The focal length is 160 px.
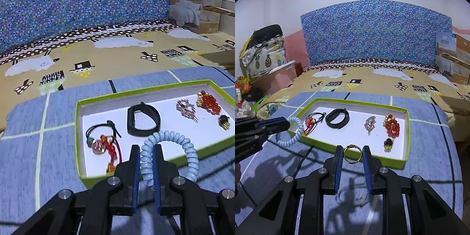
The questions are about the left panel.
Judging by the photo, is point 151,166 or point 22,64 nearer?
point 151,166

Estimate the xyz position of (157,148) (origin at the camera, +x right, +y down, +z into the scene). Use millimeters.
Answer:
(28, 22, 109)

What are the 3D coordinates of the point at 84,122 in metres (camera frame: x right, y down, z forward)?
(-0.059, 0.009, 0.282)

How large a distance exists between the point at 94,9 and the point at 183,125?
123.6 cm

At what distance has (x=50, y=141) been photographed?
25.6cm

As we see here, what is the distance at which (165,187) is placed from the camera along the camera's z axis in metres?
0.072

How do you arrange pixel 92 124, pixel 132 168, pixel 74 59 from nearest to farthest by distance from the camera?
pixel 132 168
pixel 92 124
pixel 74 59

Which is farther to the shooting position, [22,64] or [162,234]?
[22,64]

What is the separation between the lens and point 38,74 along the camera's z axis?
2.059 ft

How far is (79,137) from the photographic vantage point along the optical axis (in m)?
0.230

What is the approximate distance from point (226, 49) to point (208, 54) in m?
0.205

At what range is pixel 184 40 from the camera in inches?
33.77

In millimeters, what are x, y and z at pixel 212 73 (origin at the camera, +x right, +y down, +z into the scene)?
(262, -121, 377)

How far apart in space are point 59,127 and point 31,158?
0.258ft

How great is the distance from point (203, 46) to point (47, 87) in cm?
85.7

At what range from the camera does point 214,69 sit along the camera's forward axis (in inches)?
15.42

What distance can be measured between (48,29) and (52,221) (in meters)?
1.347

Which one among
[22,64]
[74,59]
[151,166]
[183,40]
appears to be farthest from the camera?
[183,40]

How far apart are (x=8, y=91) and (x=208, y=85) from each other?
0.698 m

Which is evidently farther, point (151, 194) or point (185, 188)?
point (151, 194)

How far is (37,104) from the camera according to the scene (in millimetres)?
342

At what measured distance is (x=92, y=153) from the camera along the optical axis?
229 mm

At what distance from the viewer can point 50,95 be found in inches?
14.22
